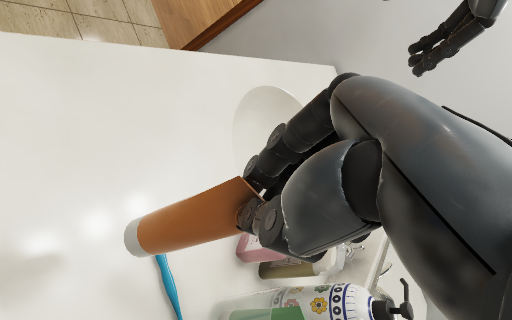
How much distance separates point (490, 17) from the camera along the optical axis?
1.082 ft

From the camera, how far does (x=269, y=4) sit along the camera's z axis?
134.3 centimetres

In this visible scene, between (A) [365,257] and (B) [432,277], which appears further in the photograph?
(A) [365,257]

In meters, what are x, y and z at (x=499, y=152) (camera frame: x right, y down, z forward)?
(0.052, -0.002, 0.064)

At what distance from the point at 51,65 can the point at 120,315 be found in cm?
28.5

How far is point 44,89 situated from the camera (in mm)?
322

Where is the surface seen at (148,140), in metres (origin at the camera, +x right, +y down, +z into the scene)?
(-0.147, -0.027, 0.408)

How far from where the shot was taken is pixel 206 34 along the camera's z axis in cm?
153.9

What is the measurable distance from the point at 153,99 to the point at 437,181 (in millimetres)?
429

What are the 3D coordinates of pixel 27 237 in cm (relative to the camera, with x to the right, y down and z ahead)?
(-20.9, 7.1, 27.2)

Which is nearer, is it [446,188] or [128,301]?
[446,188]

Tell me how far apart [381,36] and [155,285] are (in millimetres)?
1175

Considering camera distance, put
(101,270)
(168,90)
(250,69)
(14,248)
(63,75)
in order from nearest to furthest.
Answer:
(14,248) → (101,270) → (63,75) → (168,90) → (250,69)

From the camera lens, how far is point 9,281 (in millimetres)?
253

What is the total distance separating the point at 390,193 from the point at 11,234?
320 millimetres

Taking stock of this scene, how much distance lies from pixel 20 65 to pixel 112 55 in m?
0.114

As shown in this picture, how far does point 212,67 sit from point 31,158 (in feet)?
1.180

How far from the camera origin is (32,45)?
1.067 feet

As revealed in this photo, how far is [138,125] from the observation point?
40.2cm

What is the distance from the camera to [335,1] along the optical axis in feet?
3.936

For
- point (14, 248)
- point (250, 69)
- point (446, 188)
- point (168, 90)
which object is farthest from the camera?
point (250, 69)

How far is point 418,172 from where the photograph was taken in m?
0.066

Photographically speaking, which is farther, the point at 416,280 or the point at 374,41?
the point at 374,41
